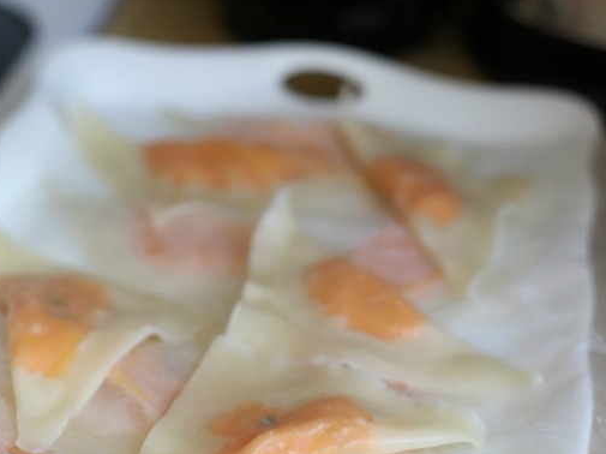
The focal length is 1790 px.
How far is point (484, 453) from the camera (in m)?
0.47
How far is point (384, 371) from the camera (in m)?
0.50
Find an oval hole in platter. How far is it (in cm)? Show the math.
Position in the image: (322, 85)
Opposite edges: (283, 79), (364, 90)
Size in the image = √((364 - 283)² + (90 - 79)²) = 82 px
Real size ≈ 3.4 cm
Depth = focal length · real size / size in the image = 1790 · 3.4 / 82 = 74.2 cm
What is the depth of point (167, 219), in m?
0.57
